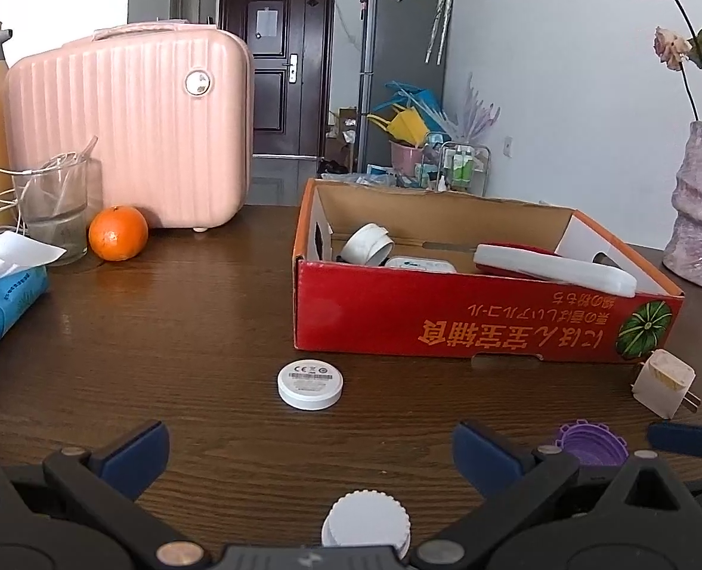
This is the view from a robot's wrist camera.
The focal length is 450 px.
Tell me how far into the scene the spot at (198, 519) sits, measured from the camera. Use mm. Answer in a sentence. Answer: Looking through the camera, the spot at (198, 519) is about 180 mm away.
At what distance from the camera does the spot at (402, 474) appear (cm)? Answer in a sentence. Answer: In this image, the depth of the spot at (402, 474) is roughly 22.1 cm.
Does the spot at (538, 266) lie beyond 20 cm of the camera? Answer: yes
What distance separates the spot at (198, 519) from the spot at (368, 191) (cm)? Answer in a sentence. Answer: The spot at (368, 191) lies at a distance from the spot at (198, 519) of about 38.4 cm.
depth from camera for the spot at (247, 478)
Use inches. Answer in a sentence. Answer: Measured from the camera, the spot at (247, 478) is 8.2 in away.
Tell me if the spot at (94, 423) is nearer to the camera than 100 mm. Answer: no
